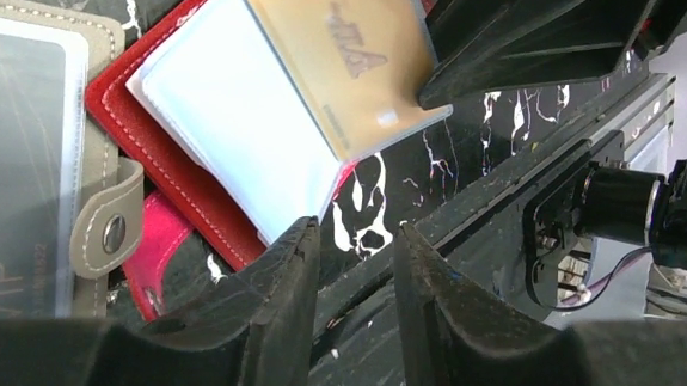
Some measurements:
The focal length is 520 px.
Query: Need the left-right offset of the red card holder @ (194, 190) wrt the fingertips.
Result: left by 5.4 centimetres
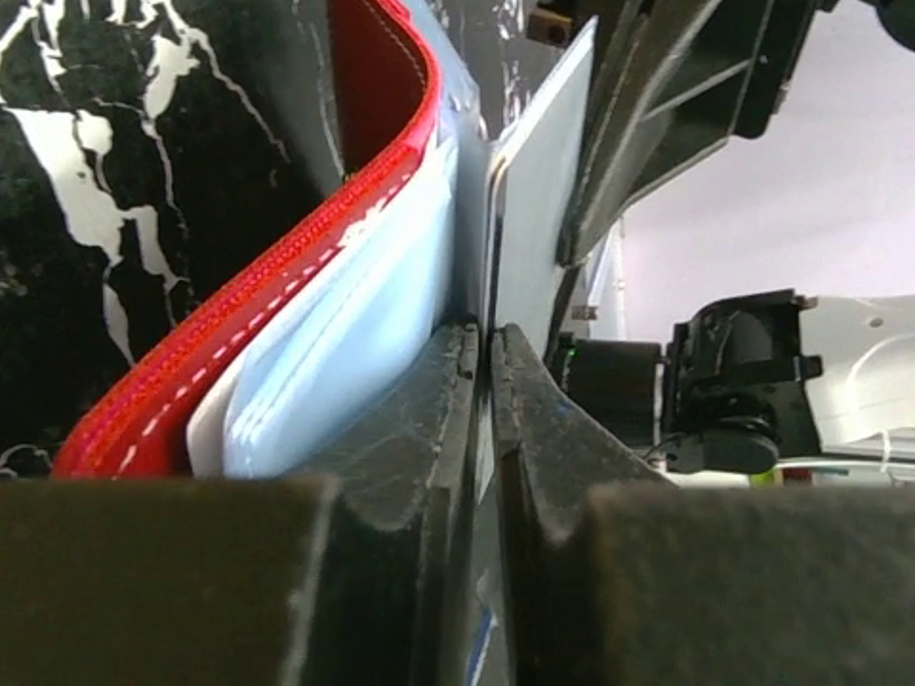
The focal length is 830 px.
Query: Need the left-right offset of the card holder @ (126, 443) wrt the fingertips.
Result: left by 3.5 centimetres
